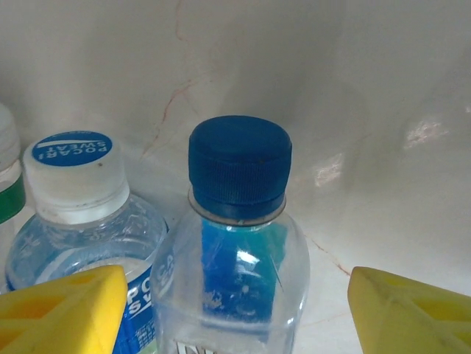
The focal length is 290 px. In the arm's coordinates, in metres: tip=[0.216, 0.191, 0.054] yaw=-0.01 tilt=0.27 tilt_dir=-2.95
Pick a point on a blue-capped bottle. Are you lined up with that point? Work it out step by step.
Blue-capped bottle: at (235, 251)
Spot straight below the gripper: (238, 280)
Offset right in the image ≈ -0.002 m
Offset up in the image ≈ 0.010 m
Image right, in the arm's axes = (cos(yaw), sin(yaw)) = (cos(-0.01), sin(-0.01)) = (1.000, -0.010)
Image up, in the arm's axes = (-sin(yaw), cos(yaw)) = (0.010, 1.000)
Move = offset right · image right + offset up · image up = -0.002 · (1.000, -0.010) + 0.010 · (0.010, 1.000) = (-0.002, 0.010) m
New position = tip + move = (0.216, 0.191) + (-0.002, 0.010) = (0.214, 0.201) m
Length of the move = √((-0.002)² + 0.010²) = 0.010 m
Lined up (within 0.02 m)? 0.010 < 0.02, so yes
